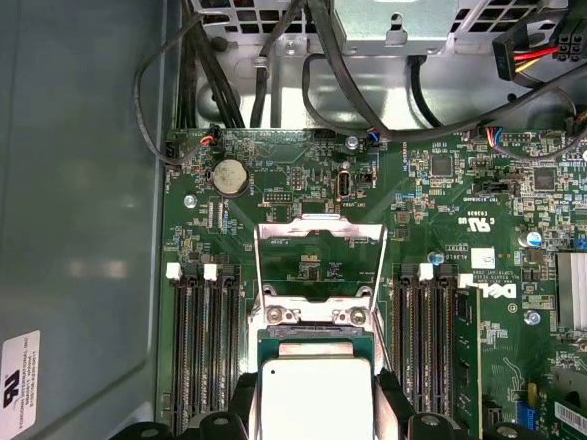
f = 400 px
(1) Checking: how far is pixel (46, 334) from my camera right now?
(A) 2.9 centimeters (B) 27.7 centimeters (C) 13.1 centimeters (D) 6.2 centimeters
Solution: C
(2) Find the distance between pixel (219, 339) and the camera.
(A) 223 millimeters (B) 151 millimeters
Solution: A
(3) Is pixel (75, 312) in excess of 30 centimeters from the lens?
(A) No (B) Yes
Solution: A
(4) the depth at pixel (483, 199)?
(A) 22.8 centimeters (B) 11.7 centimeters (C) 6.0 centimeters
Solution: A
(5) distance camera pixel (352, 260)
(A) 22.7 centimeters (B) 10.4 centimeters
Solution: A
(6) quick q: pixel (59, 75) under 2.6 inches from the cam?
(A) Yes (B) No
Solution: B
